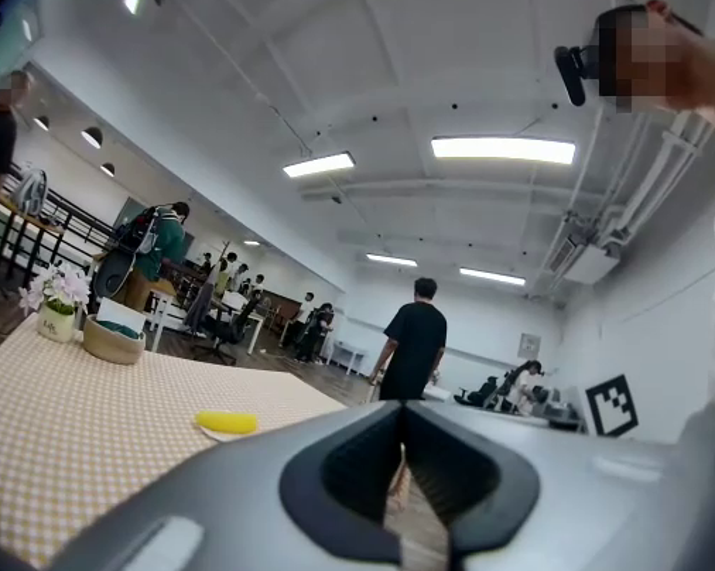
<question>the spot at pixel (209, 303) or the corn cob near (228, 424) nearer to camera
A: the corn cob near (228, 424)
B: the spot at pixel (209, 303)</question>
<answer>A</answer>
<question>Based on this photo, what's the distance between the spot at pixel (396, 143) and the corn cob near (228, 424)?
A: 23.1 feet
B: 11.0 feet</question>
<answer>B</answer>
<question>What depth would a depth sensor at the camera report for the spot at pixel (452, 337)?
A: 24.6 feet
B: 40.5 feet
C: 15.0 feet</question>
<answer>C</answer>
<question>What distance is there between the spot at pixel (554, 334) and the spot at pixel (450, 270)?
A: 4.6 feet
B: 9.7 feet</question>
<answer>B</answer>
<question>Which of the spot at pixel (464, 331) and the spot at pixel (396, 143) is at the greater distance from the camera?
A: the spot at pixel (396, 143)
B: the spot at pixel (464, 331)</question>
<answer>B</answer>
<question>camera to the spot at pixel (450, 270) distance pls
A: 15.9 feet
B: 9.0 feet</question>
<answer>A</answer>
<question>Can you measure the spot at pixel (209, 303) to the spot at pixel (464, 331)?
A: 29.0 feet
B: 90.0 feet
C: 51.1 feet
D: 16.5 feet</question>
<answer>D</answer>
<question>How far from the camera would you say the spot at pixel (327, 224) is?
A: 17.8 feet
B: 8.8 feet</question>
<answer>A</answer>
